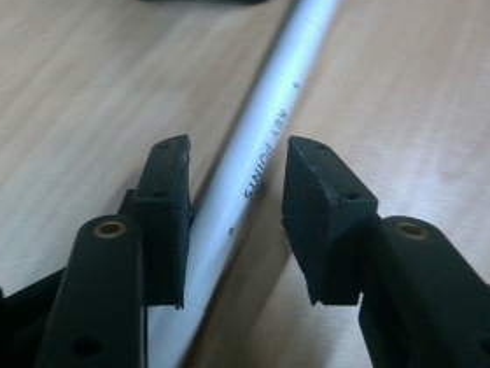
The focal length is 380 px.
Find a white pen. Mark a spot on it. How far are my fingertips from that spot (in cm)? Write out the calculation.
Where the fingertips would meet: at (235, 183), depth ≈ 11.4 cm
White pen: at (240, 170), depth ≈ 10.8 cm
Ahead = object depth - fingertip depth = 10.8 - 11.4 = -0.6 cm
Right of the fingertips ≈ 0.1 cm
Down from the fingertips ≈ -0.4 cm
Distance = √(ahead² + right² + down²) = √((-0.6)² + 0.1² + (-0.4)²) = 0.7 cm
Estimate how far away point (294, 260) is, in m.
0.11
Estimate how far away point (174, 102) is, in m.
0.12
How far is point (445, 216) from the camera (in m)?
0.11
